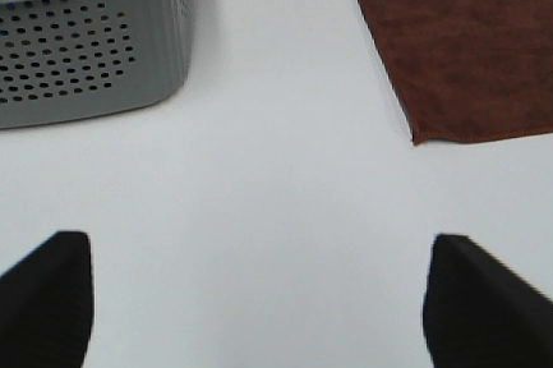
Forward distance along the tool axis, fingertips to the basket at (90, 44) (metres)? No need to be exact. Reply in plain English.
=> The gripper's remaining advance to be level with the basket at (90, 44) is 0.30 m.
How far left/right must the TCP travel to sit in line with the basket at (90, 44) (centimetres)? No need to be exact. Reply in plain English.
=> Lining my fingers up with the basket at (90, 44) takes a sideways move of 11 cm left.
